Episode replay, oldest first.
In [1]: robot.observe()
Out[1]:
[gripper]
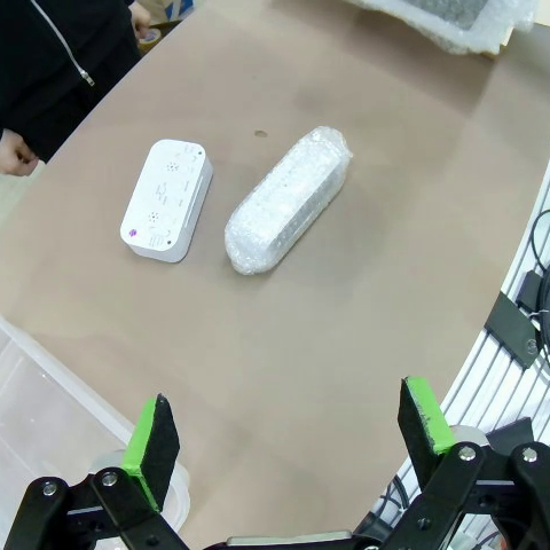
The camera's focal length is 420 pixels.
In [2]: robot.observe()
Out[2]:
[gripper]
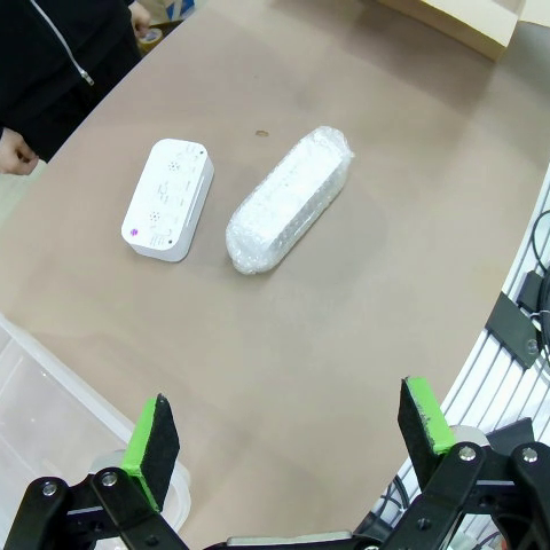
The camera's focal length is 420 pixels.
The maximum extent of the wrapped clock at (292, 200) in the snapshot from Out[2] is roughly 181 millimetres.
